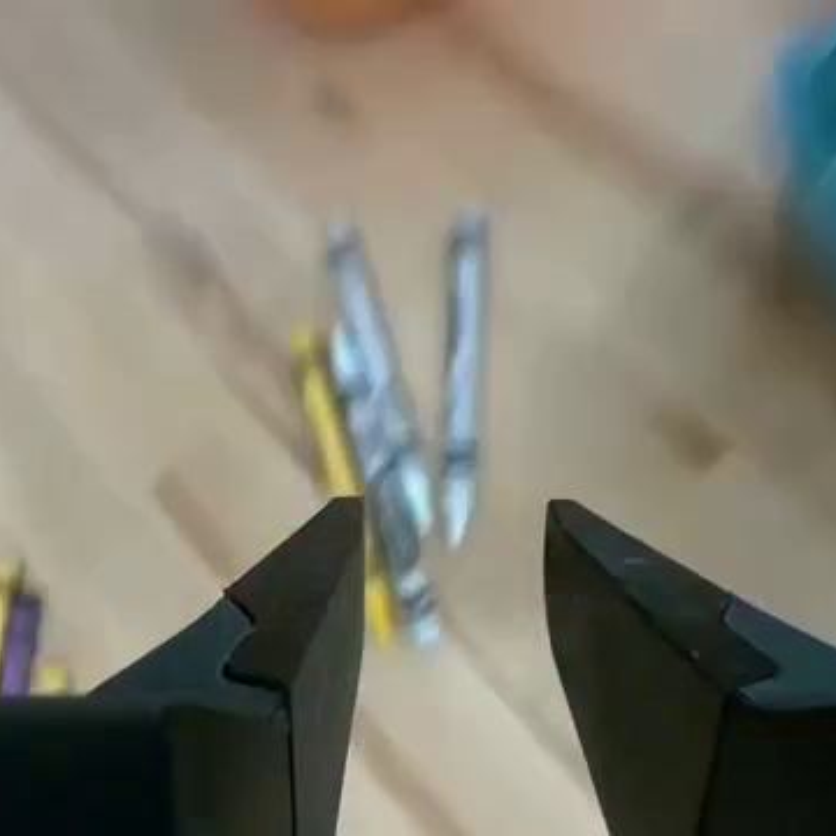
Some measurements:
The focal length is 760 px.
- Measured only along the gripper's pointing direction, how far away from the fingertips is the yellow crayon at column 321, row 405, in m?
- 0.108 meters
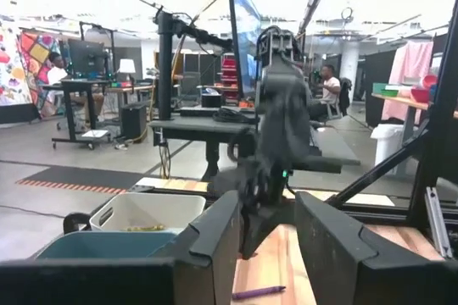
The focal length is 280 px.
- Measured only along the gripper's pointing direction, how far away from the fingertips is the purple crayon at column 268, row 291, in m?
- 0.248 meters
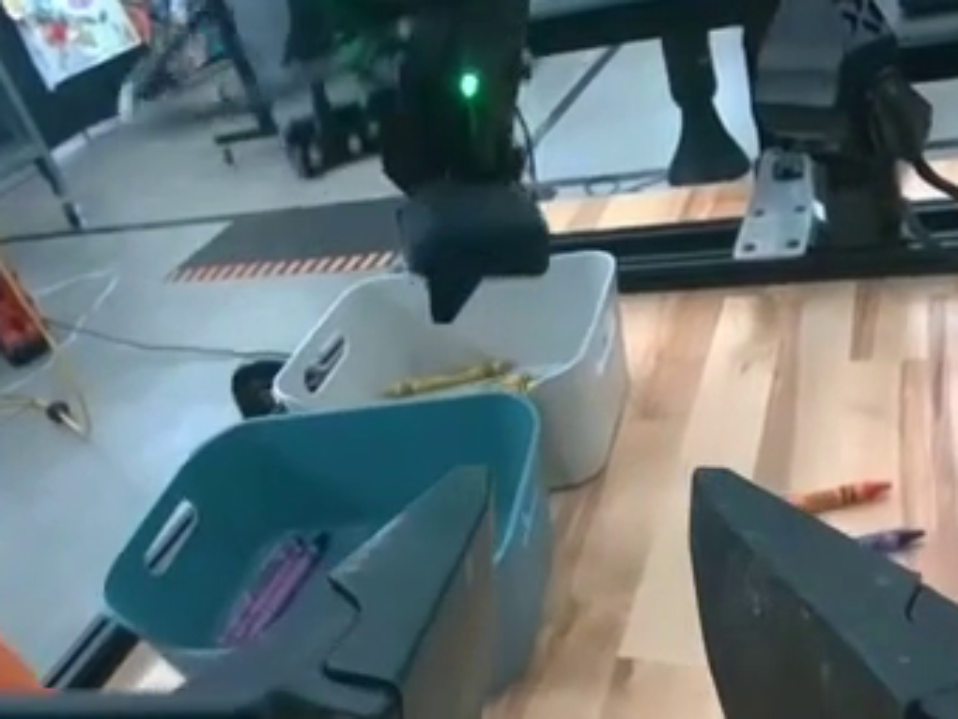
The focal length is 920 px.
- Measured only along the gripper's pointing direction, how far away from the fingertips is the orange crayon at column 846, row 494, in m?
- 0.302 meters
